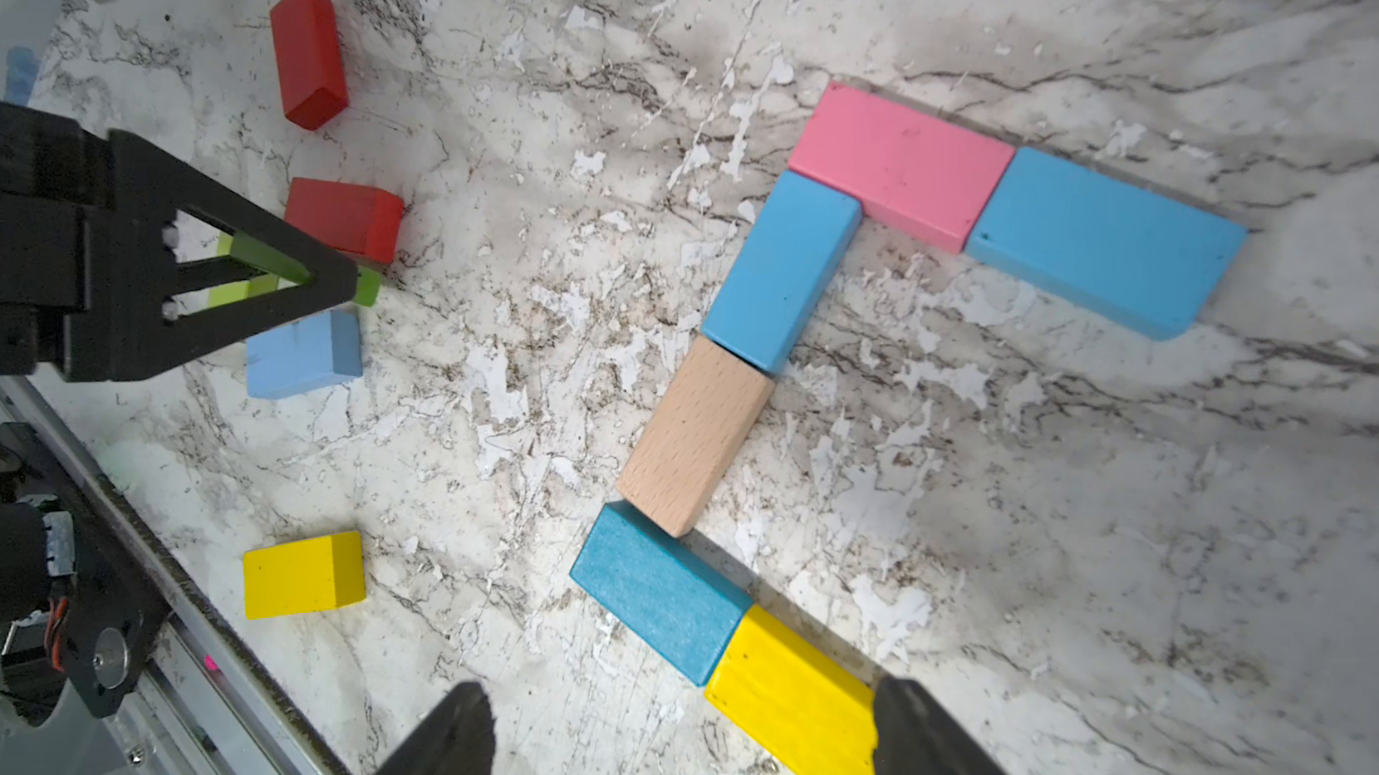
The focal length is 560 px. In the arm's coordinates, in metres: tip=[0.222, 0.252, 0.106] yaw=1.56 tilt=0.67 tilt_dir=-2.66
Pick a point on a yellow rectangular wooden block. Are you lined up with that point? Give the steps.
Yellow rectangular wooden block: at (779, 689)
Spot straight below the gripper: (777, 597)
Gap right in the picture ~ 0.002 m
Gap up in the picture ~ -0.023 m
Picture right, in the arm's axes = (cos(yaw), sin(yaw)) = (cos(1.56), sin(1.56)) = (0.011, 1.000)
Picture up, in the arm's axes = (-sin(yaw), cos(yaw)) = (-1.000, 0.011)
Move = gap right * picture right + gap up * picture up = 0.002 * (0.011, 1.000) + (-0.023) * (-1.000, 0.011) = (0.023, 0.002) m
Goal = tip + move = (0.222, 0.252) + (0.023, 0.002) = (0.245, 0.254) m
Distance to move = sqrt(0.023**2 + 0.002**2) = 0.023 m
Lined up (within 0.02 m)? 0.023 >= 0.02, so no
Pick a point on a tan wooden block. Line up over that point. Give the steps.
Tan wooden block: at (718, 391)
Spot straight below the gripper: (777, 597)
Gap right in the picture ~ -0.016 m
Gap up in the picture ~ 0.064 m
Picture right, in the arm's axes = (cos(yaw), sin(yaw)) = (cos(1.56), sin(1.56)) = (0.011, 1.000)
Picture up, in the arm's axes = (-sin(yaw), cos(yaw)) = (-1.000, 0.011)
Move = gap right * picture right + gap up * picture up = -0.016 * (0.011, 1.000) + 0.064 * (-1.000, 0.011) = (-0.064, -0.015) m
Goal = tip + move = (0.222, 0.252) + (-0.064, -0.015) = (0.158, 0.237) m
Distance to move = sqrt((-0.064)**2 + (-0.015)**2) = 0.066 m
Lined up before the move (within 0.02 m)? 0.066 >= 0.02, so no
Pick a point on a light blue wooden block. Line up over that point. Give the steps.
Light blue wooden block: at (1095, 239)
Spot straight below the gripper: (777, 597)
Gap right in the picture ~ 0.091 m
Gap up in the picture ~ 0.098 m
Picture right, in the arm's axes = (cos(yaw), sin(yaw)) = (cos(1.56), sin(1.56)) = (0.011, 1.000)
Picture up, in the arm's axes = (-sin(yaw), cos(yaw)) = (-1.000, 0.011)
Move = gap right * picture right + gap up * picture up = 0.091 * (0.011, 1.000) + 0.098 * (-1.000, 0.011) = (-0.097, 0.092) m
Goal = tip + move = (0.222, 0.252) + (-0.097, 0.092) = (0.125, 0.344) m
Distance to move = sqrt((-0.097)**2 + 0.092**2) = 0.134 m
Lined up before the move (within 0.02 m)? 0.134 >= 0.02, so no
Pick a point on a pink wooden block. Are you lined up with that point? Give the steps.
Pink wooden block: at (918, 169)
Spot straight below the gripper: (777, 597)
Gap right in the picture ~ 0.048 m
Gap up in the picture ~ 0.125 m
Picture right, in the arm's axes = (cos(yaw), sin(yaw)) = (cos(1.56), sin(1.56)) = (0.011, 1.000)
Picture up, in the arm's axes = (-sin(yaw), cos(yaw)) = (-1.000, 0.011)
Move = gap right * picture right + gap up * picture up = 0.048 * (0.011, 1.000) + 0.125 * (-1.000, 0.011) = (-0.124, 0.049) m
Goal = tip + move = (0.222, 0.252) + (-0.124, 0.049) = (0.098, 0.301) m
Distance to move = sqrt((-0.124)**2 + 0.049**2) = 0.133 m
Lined up (within 0.02 m)? 0.133 >= 0.02, so no
